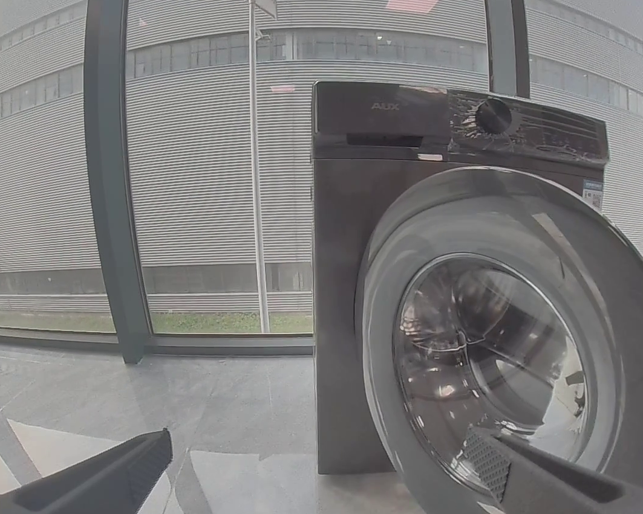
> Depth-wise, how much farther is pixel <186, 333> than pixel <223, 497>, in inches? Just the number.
26.1
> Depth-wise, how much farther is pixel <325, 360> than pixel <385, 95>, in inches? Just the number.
4.3
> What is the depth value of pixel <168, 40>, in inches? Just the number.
37.6
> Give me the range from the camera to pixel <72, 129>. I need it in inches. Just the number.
39.3
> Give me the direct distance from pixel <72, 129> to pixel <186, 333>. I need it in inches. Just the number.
38.2
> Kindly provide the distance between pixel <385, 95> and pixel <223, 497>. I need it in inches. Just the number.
34.2
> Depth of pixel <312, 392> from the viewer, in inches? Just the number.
38.5
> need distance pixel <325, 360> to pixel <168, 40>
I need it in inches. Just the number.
47.6
